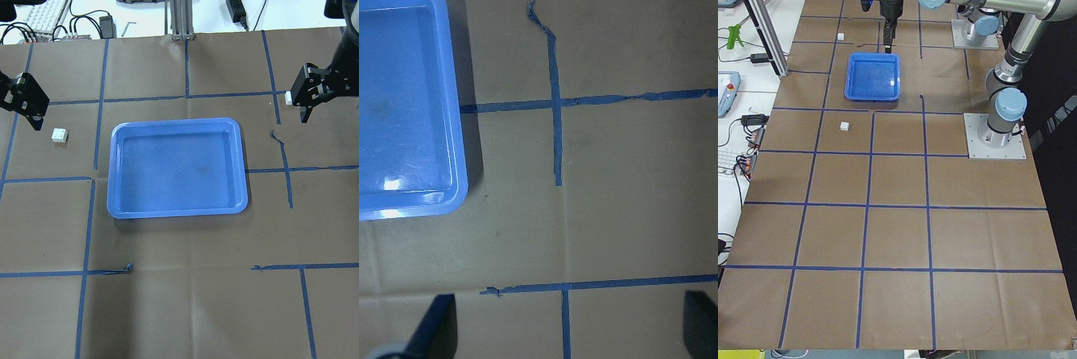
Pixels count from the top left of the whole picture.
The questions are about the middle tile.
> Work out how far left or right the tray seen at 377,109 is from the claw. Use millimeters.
left by 209 millimeters
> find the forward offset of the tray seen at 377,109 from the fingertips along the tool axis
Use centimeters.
29.9 centimeters
